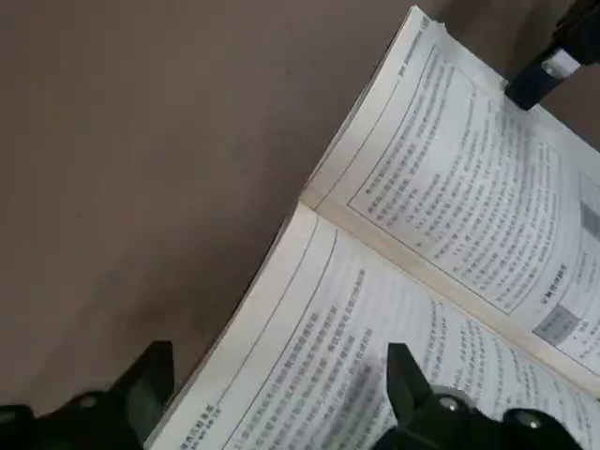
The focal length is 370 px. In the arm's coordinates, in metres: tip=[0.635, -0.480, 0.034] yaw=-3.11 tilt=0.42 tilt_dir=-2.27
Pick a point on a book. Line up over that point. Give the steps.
Book: at (441, 234)
Where the gripper would land: (282, 347)
Offset right in the picture ≈ 0.091 m
Offset up in the picture ≈ 0.055 m
Picture right, in the arm's axes = (cos(yaw), sin(yaw)) = (cos(-3.11), sin(-3.11)) = (-1.000, -0.032)
Picture up, in the arm's axes = (-sin(yaw), cos(yaw)) = (0.032, -1.000)
Move = offset right · picture right + offset up · picture up = 0.091 · (-1.000, -0.032) + 0.055 · (0.032, -1.000) = (-0.089, -0.058) m
New position = tip + move = (0.635, -0.480) + (-0.089, -0.058) = (0.546, -0.538) m
Distance to move = √((-0.089)² + (-0.058)²) = 0.106 m
Lined up to begin with (within 0.02 m)? 0.106 ≥ 0.02, so no
